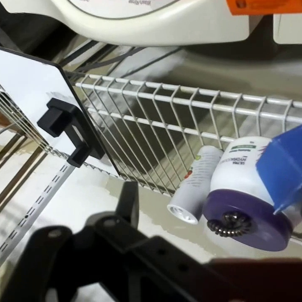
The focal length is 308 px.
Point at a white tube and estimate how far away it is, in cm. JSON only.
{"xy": [194, 184], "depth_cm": 35.5}
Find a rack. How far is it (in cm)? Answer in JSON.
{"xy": [163, 98], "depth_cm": 35.9}
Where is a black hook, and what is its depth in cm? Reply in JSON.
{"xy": [56, 119], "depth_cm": 47.1}
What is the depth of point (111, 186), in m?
0.72
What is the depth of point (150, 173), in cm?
72.0
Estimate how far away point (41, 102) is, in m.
0.52
